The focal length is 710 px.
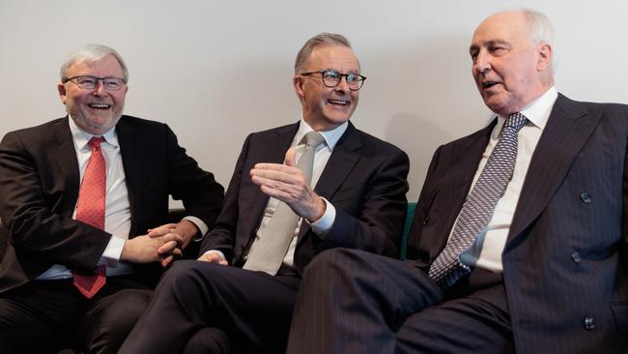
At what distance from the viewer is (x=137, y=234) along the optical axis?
8.45ft

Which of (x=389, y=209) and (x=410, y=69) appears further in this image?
(x=410, y=69)

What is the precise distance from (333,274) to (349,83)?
0.93 m

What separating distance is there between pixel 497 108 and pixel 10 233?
1.66 metres

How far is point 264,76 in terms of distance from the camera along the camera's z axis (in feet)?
10.00

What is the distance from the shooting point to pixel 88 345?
2.22 m

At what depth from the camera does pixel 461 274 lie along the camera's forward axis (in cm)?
200

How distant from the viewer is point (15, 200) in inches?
95.3

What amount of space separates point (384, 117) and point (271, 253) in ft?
2.76

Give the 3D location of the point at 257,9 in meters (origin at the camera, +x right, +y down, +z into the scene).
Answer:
(-0.24, -0.72, 3.04)

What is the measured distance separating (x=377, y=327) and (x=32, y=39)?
2325mm

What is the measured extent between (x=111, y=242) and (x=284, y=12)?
1217mm

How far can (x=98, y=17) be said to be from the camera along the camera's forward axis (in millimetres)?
3172

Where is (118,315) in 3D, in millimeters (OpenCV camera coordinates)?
(-606, 429, 2197)

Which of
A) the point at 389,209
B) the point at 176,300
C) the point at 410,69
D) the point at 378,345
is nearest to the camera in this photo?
the point at 378,345

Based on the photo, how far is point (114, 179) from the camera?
261cm

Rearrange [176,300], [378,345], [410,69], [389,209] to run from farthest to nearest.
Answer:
1. [410,69]
2. [389,209]
3. [176,300]
4. [378,345]

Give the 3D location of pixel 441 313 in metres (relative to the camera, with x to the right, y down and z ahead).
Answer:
(0.32, 0.35, 1.81)

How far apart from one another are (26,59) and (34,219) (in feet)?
3.78

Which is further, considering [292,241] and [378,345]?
[292,241]

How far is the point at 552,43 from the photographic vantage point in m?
2.20

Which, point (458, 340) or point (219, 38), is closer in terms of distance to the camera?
point (458, 340)

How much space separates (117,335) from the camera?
7.07 ft
